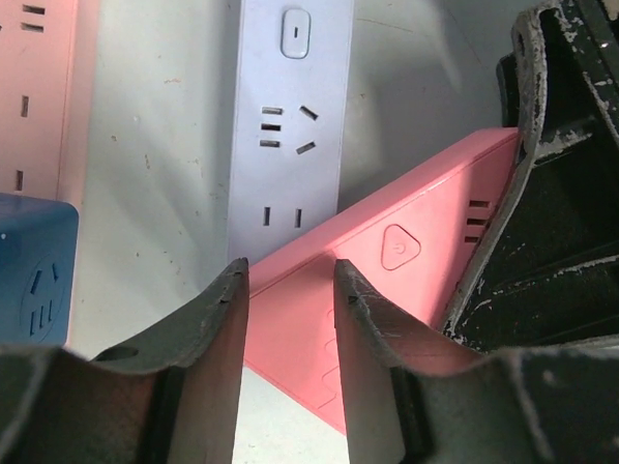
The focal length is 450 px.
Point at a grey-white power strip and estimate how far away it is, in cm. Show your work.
Pixel: (297, 3)
Edges: (236, 109), (344, 118)
Size in pixels = sqrt((344 - 236)**2 + (118 - 109)**2) = 108 px
Actual size ~ 4.9 cm
Distance = focal length * actual size / size in pixels = 450 * 4.9 / 108 = 20.4 cm
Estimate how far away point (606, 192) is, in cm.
13.6
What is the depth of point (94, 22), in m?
0.18
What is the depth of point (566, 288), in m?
0.14
